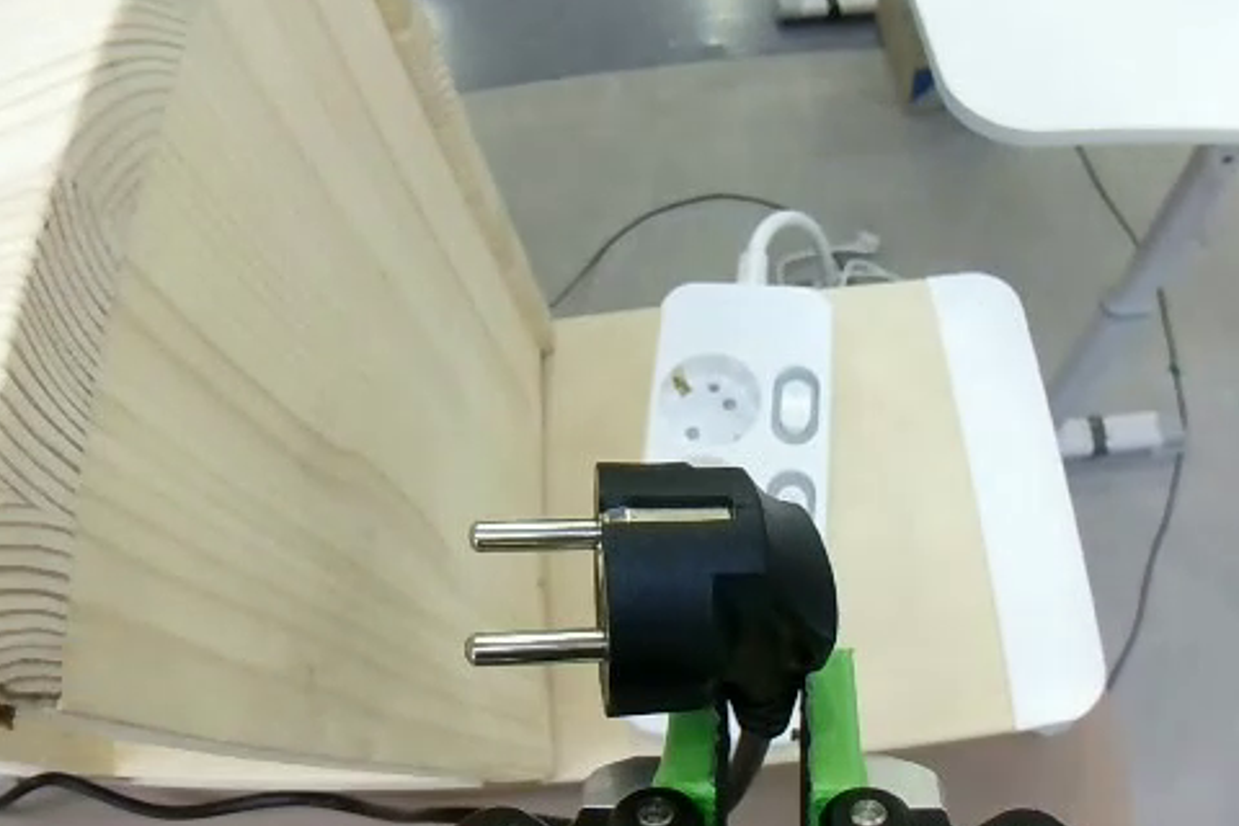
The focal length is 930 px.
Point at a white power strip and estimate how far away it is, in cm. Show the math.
Location: (742, 360)
Edges: (652, 395), (829, 412)
Apparent size = √((829 − 652)² + (412 − 395)²) = 178 px
Real size ≈ 6.9 cm
Distance = focal length × real size ÷ apparent size = 930 × 6.9 ÷ 178 = 36.1 cm
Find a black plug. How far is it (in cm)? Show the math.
Location: (713, 571)
Edges: (647, 709), (660, 465)
Apparent size = √((660 − 647)² + (709 − 465)²) = 244 px
Real size ≈ 3.3 cm
Distance = focal length × real size ÷ apparent size = 930 × 3.3 ÷ 244 = 12.6 cm
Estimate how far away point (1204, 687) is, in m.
1.231
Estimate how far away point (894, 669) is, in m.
0.349
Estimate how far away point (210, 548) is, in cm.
12.6
